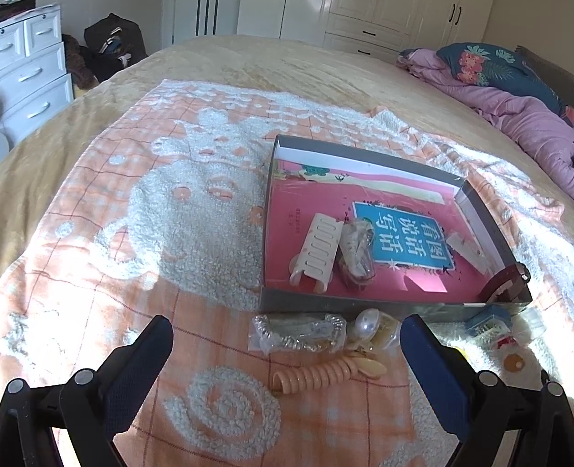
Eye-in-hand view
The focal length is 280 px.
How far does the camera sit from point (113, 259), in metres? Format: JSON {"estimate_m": 0.219}
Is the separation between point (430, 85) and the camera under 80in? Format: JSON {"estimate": true}
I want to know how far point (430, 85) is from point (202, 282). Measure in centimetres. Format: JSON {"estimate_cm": 157.0}
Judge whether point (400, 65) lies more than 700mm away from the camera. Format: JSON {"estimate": true}
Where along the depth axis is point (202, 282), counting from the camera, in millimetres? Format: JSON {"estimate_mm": 218}
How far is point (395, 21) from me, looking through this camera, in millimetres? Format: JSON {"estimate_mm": 1908}
